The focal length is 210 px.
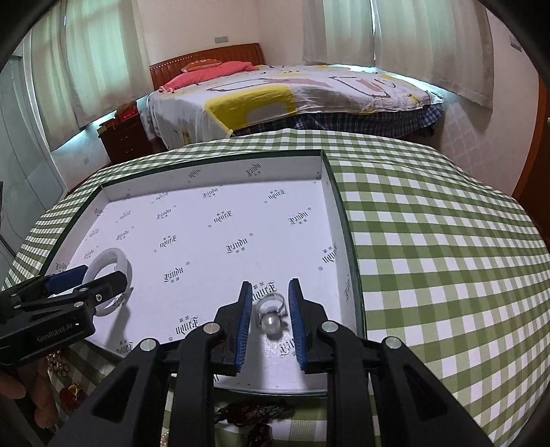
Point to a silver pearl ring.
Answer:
[270,315]

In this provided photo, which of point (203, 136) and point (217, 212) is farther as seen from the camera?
point (203, 136)

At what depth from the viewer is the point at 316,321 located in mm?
84

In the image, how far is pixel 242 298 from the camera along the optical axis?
10.3cm

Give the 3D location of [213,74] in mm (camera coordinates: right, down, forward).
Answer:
(-508, -1497, 1471)

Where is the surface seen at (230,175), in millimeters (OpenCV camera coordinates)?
(-44, -70, 232)

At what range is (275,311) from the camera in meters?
0.122

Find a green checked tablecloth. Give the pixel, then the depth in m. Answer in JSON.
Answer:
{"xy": [429, 258], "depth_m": 0.142}

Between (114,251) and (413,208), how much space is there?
1.032ft

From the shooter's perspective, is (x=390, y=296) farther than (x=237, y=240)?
No

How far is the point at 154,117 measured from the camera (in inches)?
52.35

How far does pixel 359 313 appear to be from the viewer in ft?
0.308

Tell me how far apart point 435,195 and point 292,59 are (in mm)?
2379

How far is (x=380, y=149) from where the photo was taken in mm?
319

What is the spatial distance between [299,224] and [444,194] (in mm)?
202

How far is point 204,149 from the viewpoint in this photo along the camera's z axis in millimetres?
361

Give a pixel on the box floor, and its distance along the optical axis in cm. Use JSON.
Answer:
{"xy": [206, 220], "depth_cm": 20.2}

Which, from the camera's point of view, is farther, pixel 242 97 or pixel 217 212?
pixel 242 97

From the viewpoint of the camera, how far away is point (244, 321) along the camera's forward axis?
8.8 cm

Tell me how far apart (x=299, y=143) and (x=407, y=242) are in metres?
0.263
